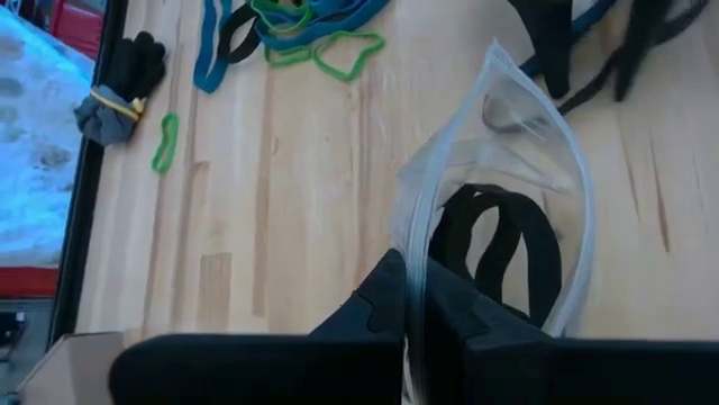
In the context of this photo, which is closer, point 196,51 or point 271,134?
point 271,134

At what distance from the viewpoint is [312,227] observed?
0.298 m

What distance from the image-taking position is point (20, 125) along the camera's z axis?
1116 millimetres

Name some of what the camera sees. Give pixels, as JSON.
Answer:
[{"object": "clear bag", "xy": [529, 169]}]

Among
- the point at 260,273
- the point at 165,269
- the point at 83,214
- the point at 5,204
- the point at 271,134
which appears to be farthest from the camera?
the point at 5,204

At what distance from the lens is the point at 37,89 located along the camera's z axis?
1.136 meters

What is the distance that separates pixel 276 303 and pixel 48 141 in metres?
1.327

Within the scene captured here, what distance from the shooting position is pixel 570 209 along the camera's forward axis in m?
0.209

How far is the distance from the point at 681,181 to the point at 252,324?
1.012 feet

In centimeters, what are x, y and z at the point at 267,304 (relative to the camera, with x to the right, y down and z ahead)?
(-8.0, 8.3, 30.4)

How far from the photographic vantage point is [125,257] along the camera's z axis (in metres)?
0.426

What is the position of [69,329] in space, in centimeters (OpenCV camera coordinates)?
(-36.3, 15.2, 44.4)

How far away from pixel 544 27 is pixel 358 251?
0.187 metres

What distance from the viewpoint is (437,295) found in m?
0.075

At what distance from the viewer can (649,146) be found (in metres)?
0.195

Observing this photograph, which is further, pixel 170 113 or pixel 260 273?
pixel 170 113

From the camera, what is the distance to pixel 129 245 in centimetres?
42.6

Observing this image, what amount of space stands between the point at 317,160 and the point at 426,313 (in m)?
0.242
